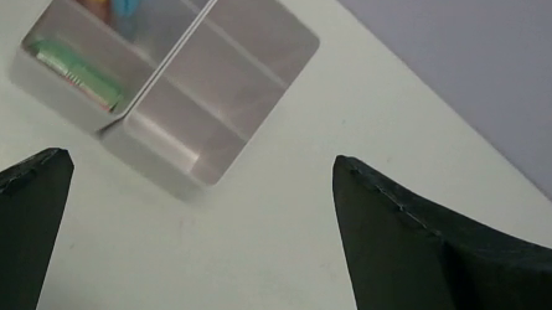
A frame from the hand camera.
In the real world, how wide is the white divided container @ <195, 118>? 9.9 cm
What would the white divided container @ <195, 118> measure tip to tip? 18.5 cm
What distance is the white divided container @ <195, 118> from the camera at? 40.8 cm
